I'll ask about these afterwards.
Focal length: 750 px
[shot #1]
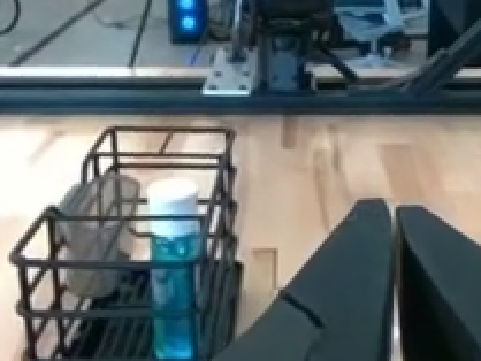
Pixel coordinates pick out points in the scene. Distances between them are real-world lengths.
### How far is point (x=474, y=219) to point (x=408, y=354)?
Approximately 49.7 cm

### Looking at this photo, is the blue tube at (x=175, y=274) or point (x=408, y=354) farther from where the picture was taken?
The blue tube at (x=175, y=274)

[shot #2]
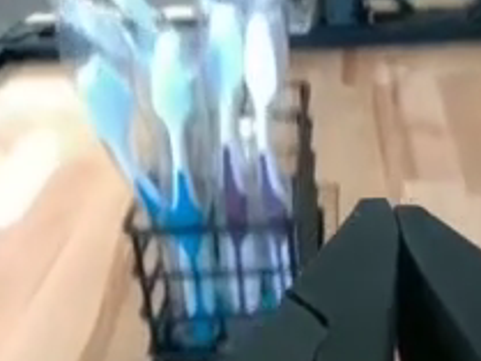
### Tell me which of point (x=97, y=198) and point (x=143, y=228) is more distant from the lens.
Point (x=97, y=198)

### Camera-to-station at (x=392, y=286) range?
Approximately 7.9 cm

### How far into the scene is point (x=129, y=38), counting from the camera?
Approximately 25.4 cm

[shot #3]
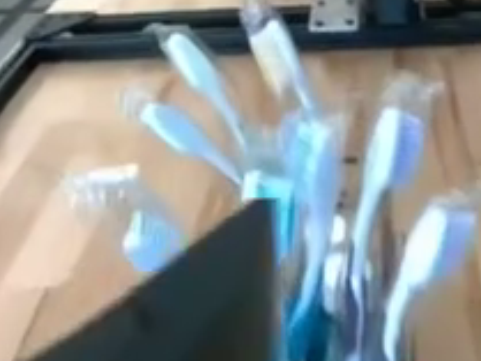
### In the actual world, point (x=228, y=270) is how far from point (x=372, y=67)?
Approximately 61.1 cm

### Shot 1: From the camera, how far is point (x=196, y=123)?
Approximately 76.9 cm

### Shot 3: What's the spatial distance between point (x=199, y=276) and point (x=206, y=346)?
Approximately 1.3 cm

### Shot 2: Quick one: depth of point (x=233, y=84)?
Approximately 26.4 cm

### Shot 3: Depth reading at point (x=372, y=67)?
Approximately 67.1 cm

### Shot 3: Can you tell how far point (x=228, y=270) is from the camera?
Approximately 8.4 cm

